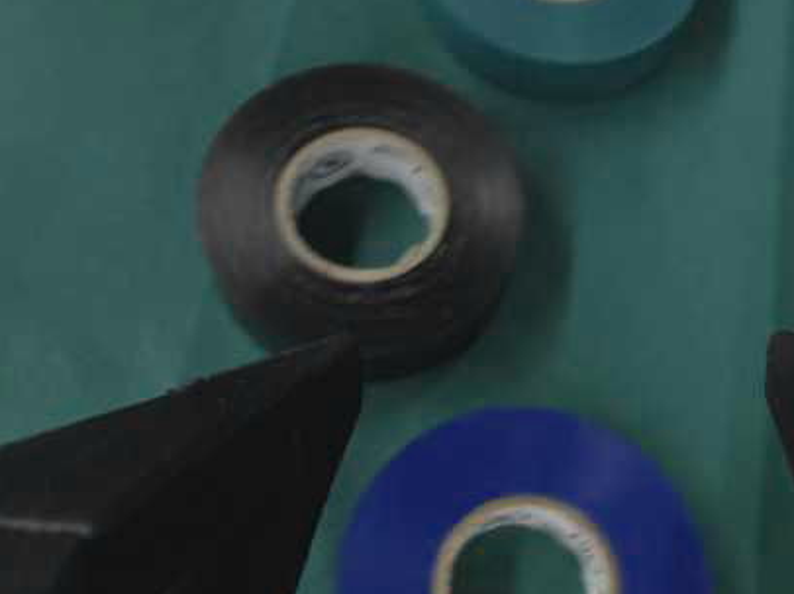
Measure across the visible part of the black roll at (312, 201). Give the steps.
Actual span ≈ 6.8 cm
Edges: (205, 170), (512, 259)
Span in pixels = sqrt((512 - 205)^2 + (259 - 170)^2) = 320 px
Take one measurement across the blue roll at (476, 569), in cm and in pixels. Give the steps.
Actual span ≈ 7.2 cm
Edges: (340, 569), (706, 569)
Span in pixels = 706 - 340 = 366 px
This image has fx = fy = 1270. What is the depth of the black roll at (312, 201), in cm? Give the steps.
Depth = focal length * actual span / span in pixels = 1270 * 6.8 / 320 = 27.0 cm
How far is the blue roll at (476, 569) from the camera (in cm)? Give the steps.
Depth = focal length * actual span / span in pixels = 1270 * 7.2 / 366 = 25.0 cm
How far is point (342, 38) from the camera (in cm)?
30.8
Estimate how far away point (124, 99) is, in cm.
29.4
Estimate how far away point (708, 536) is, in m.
0.278
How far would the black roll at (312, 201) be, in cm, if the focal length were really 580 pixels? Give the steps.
Depth = focal length * actual span / span in pixels = 580 * 6.8 / 320 = 12.3 cm
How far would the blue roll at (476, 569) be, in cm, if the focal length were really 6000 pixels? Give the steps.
Depth = focal length * actual span / span in pixels = 6000 * 7.2 / 366 = 118.0 cm
